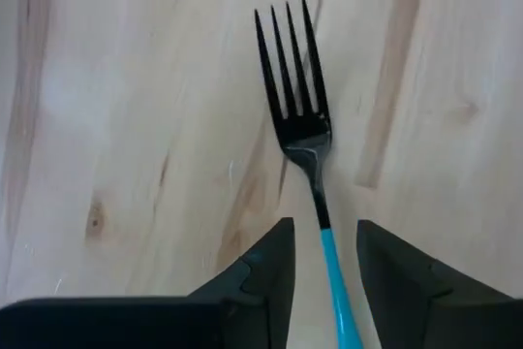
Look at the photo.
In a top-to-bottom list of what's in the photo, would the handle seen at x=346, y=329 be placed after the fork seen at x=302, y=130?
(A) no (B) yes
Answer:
B
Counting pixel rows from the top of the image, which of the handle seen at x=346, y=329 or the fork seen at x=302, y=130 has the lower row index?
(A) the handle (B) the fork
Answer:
B
